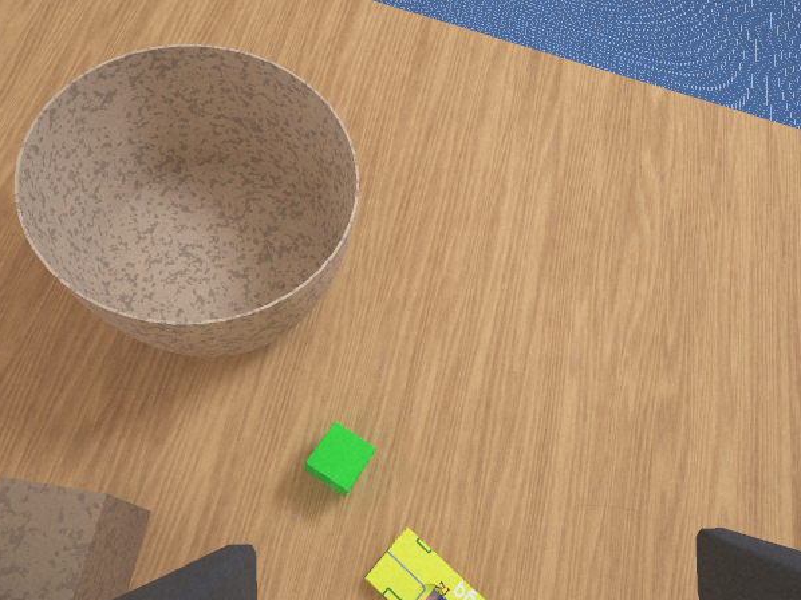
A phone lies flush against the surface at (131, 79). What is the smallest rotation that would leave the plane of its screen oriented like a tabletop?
87 degrees
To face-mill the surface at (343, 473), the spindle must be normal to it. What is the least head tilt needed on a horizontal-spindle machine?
90 degrees
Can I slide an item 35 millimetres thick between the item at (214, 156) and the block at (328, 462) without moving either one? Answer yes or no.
Yes
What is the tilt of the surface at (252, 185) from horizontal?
0 degrees
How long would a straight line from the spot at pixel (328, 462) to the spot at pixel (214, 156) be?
240 millimetres
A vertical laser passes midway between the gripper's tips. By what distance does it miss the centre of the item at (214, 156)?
234 millimetres
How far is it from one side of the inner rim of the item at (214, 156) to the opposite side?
178 millimetres
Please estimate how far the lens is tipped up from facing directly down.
24 degrees
